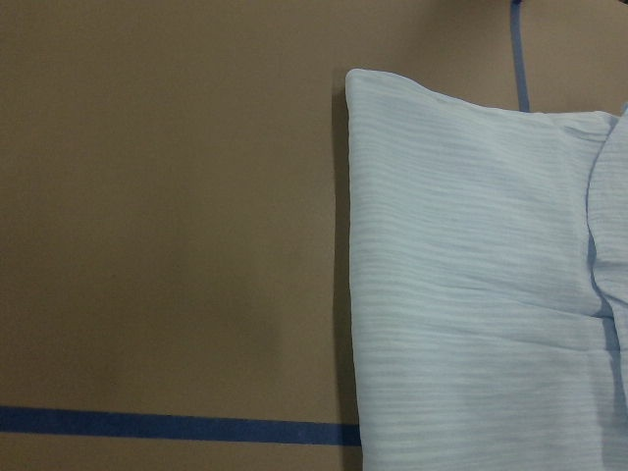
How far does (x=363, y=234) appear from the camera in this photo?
25.8 centimetres

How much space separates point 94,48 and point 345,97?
0.149 meters

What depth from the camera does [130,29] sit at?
26.1cm

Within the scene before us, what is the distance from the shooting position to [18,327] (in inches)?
7.80

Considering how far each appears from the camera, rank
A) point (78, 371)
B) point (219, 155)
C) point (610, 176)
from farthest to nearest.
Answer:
1. point (610, 176)
2. point (219, 155)
3. point (78, 371)

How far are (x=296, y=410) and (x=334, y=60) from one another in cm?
21.9

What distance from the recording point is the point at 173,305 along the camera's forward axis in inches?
8.71

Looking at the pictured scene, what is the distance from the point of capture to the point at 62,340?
7.95 inches

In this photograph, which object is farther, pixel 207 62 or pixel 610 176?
pixel 610 176

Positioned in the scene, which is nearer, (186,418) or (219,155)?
(186,418)

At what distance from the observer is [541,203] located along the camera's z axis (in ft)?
1.046

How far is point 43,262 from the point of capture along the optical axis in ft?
0.687

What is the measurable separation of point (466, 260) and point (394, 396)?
98 millimetres

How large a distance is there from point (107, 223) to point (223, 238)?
5.6cm

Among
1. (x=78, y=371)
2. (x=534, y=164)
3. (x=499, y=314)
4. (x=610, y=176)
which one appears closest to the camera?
(x=78, y=371)

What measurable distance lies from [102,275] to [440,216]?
19.4 cm

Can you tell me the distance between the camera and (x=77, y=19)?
0.829 ft

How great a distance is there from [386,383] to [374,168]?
122mm

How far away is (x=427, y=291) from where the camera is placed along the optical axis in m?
0.262

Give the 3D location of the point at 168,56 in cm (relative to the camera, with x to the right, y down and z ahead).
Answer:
(-8.5, -10.5, 26.4)

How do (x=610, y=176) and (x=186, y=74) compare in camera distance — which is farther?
(x=610, y=176)

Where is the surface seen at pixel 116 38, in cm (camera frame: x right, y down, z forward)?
(-11.2, -11.2, 25.7)

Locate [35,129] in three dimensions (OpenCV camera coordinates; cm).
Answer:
(-13.9, -5.4, 22.7)
